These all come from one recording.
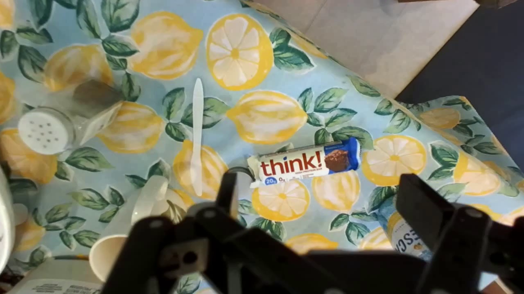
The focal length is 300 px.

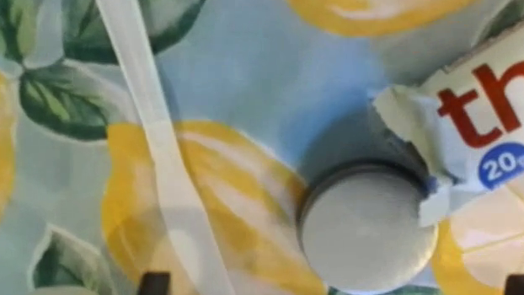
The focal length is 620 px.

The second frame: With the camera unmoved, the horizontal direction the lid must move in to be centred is left.
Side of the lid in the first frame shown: left.
